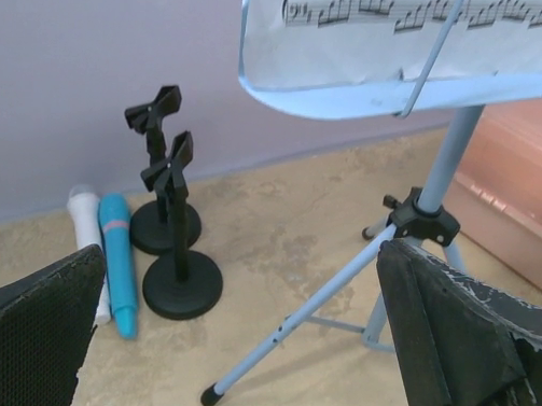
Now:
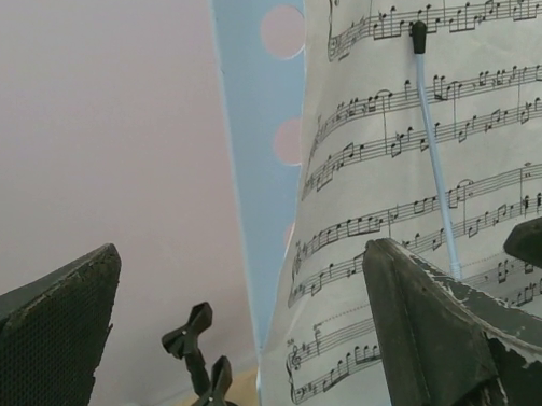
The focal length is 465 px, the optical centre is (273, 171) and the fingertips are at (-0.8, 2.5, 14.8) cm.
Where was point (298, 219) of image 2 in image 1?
out of view
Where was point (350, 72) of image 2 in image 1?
out of view
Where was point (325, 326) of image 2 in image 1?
out of view
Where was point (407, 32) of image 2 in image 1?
out of view
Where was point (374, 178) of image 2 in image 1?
out of view
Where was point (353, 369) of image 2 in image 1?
[354, 18]
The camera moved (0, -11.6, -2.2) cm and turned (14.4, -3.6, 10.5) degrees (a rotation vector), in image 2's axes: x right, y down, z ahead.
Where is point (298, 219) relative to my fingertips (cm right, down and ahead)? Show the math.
Same point in image 1: out of view, so can't triangulate
Estimated depth ≈ 17.4 cm
Right of the camera = (x − centre x) × depth / focal length = (298 − 273) × 17.4 / 465 = 0.9 cm
Down from the camera = (y − centre y) × depth / focal length = (219 − 171) × 17.4 / 465 = 1.8 cm
From the fingertips = (right, down, depth) − fingertips = (0.9, 1.8, 17.4) − (-0.8, 2.5, 14.8) = (1.7, -0.7, 2.6) cm
Between the fingers? no
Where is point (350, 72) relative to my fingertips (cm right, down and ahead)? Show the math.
Same point in image 1: out of view, so can't triangulate
Estimated depth ≈ 18.1 cm
Right of the camera = (x − centre x) × depth / focal length = (350 − 273) × 18.1 / 465 = 3.0 cm
Down from the camera = (y − centre y) × depth / focal length = (72 − 171) × 18.1 / 465 = -3.9 cm
From the fingertips = (right, down, depth) − fingertips = (3.0, -3.9, 18.1) − (-0.8, 2.5, 14.8) = (3.8, -6.4, 3.3) cm
Between the fingers? no
